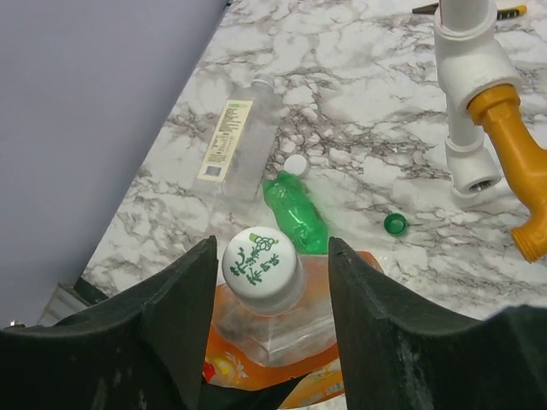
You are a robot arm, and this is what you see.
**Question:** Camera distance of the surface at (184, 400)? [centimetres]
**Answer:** 10.1 cm.

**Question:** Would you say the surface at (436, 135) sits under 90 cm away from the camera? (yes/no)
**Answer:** Yes

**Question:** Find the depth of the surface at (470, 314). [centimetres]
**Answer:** 44.0 cm.

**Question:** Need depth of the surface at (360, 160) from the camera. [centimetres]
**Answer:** Approximately 56.5 cm.

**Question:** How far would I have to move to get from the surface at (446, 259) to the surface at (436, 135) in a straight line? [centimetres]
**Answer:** roughly 17.9 cm

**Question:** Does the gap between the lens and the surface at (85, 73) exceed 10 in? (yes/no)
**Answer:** Yes

